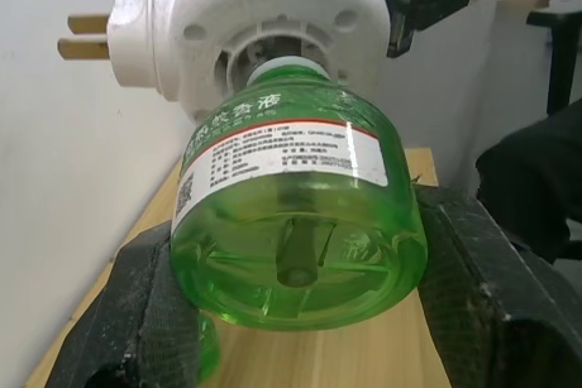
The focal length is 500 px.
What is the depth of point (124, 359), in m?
0.060
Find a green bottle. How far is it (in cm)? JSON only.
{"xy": [297, 226], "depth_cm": 7.6}
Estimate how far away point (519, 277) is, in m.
0.065
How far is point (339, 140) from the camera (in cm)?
7.7
